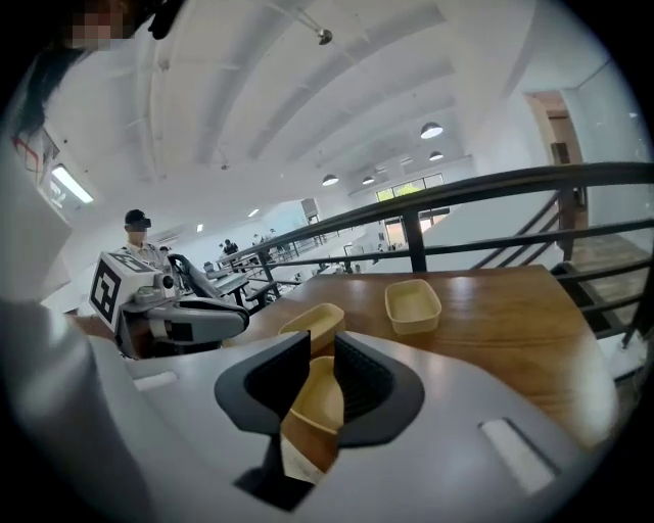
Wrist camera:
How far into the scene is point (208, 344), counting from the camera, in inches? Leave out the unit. 5.0
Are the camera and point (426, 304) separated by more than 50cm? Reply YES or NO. NO
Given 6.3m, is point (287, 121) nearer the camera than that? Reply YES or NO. YES
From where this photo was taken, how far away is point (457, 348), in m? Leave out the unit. 0.209
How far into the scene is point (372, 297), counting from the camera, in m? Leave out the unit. 0.491
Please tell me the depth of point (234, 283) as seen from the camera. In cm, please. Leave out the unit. 146.4
